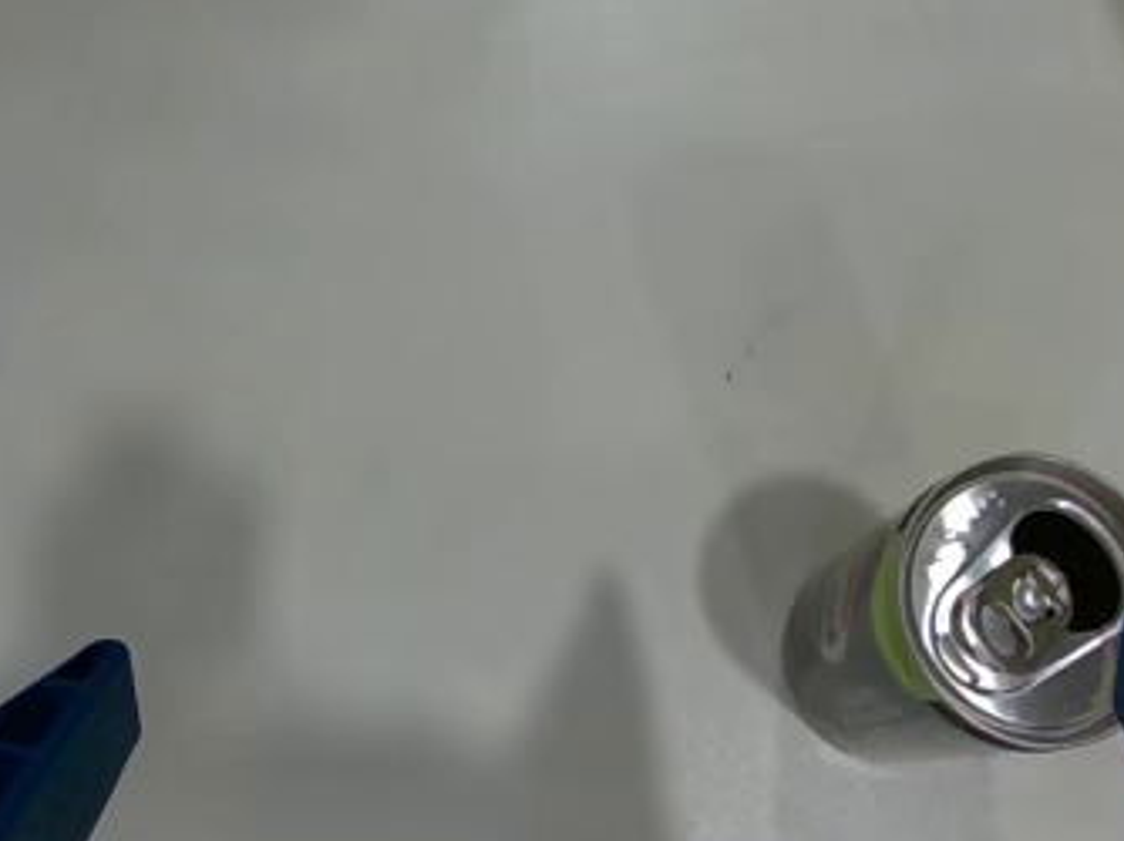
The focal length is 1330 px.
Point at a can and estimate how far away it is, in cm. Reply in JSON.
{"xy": [1011, 600], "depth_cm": 23.5}
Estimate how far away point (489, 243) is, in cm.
35.4
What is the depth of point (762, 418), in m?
0.35
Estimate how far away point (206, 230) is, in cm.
34.8
